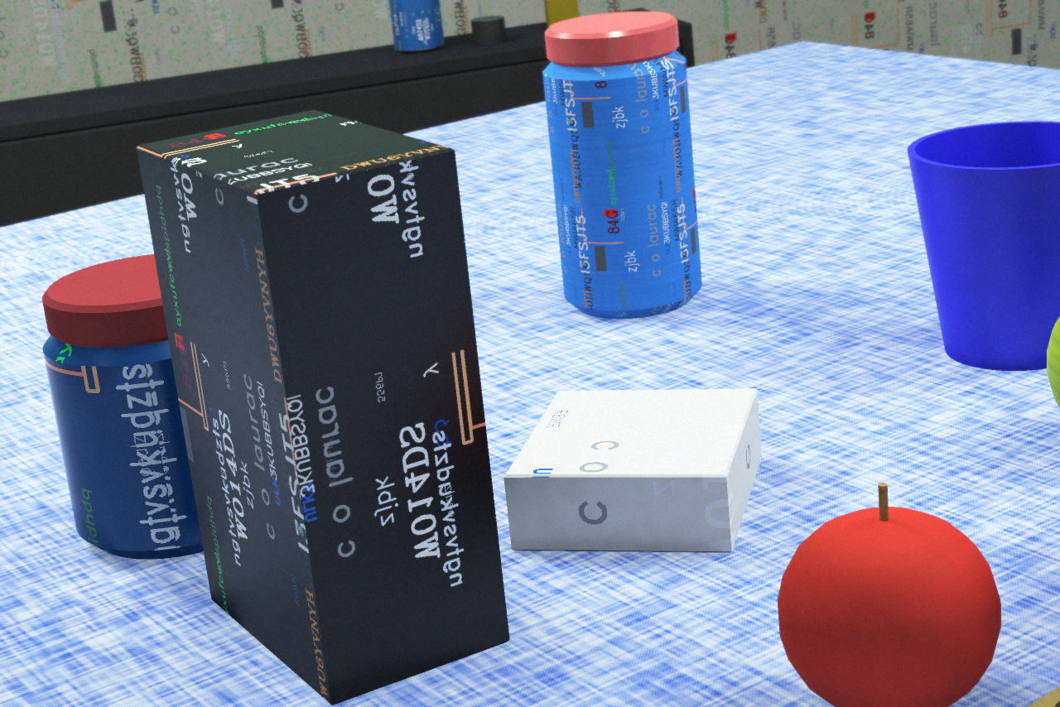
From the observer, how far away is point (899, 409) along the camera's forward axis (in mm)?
739

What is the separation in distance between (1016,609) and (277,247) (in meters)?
0.245

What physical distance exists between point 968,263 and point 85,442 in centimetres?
34.7

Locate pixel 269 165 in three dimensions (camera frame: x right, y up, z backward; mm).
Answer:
(-73, 53, -537)

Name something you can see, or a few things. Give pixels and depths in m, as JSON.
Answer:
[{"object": "jar", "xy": [622, 164], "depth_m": 0.853}]

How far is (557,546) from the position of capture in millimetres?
644

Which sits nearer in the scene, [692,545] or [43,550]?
[692,545]

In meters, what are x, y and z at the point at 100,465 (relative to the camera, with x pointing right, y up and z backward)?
(-0.148, -0.039, -0.658)

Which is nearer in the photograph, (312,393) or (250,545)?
(312,393)

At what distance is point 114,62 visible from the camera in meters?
3.660

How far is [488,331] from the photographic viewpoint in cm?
88.5

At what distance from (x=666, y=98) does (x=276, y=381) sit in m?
0.368

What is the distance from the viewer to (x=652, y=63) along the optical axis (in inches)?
33.37

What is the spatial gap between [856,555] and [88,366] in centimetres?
28.1

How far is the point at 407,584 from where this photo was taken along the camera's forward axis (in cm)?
56.1

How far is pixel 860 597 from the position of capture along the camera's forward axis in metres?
0.493

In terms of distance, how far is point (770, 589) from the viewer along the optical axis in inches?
23.68

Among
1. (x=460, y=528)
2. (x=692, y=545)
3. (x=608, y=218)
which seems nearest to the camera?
(x=460, y=528)
